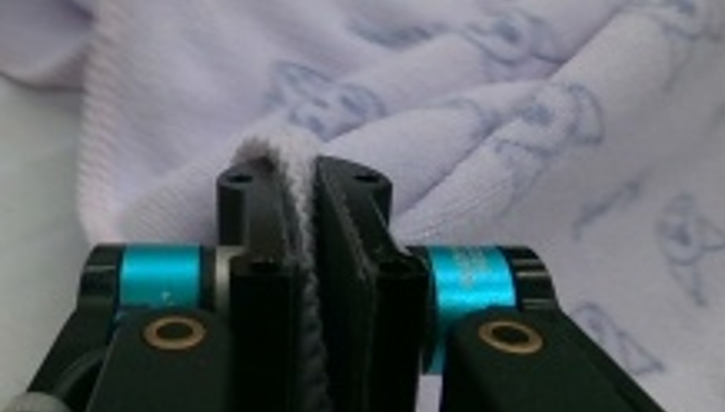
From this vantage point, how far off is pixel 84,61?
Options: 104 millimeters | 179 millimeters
179 millimeters
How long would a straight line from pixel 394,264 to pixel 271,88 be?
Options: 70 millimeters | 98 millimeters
98 millimeters
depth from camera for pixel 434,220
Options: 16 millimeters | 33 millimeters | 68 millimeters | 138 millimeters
138 millimeters
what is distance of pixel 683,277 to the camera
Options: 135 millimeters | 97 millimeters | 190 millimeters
190 millimeters
